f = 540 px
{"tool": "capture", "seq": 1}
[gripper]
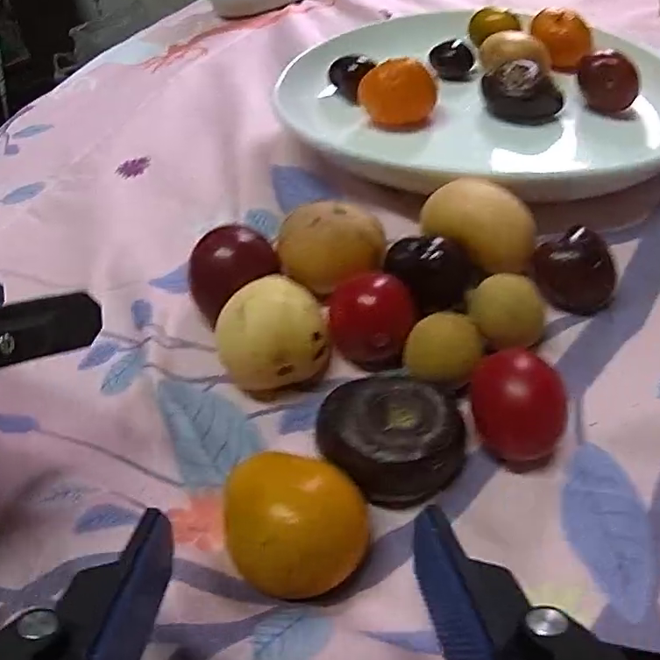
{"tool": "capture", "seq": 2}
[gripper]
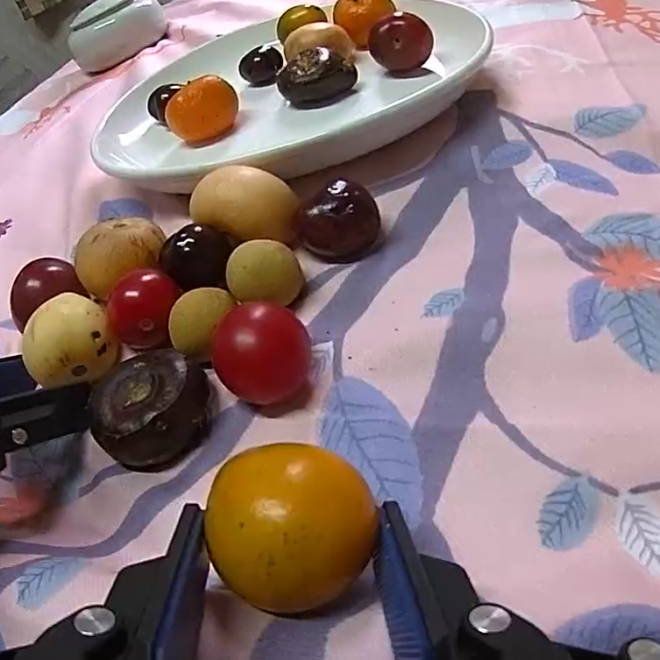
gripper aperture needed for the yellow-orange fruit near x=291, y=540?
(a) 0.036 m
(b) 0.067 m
(a)
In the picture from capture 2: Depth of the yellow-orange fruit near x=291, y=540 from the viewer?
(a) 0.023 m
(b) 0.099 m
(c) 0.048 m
(b)
